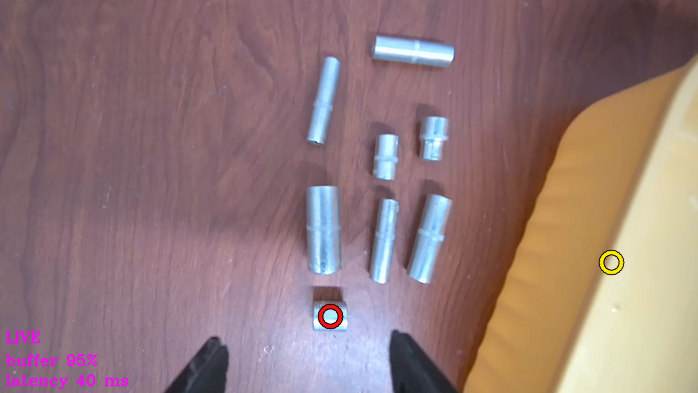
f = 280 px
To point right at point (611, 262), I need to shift 12.0 cm to the right and 1.1 cm up.
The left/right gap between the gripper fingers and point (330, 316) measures 1.0 cm to the right.
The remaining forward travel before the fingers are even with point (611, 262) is 2.4 cm.
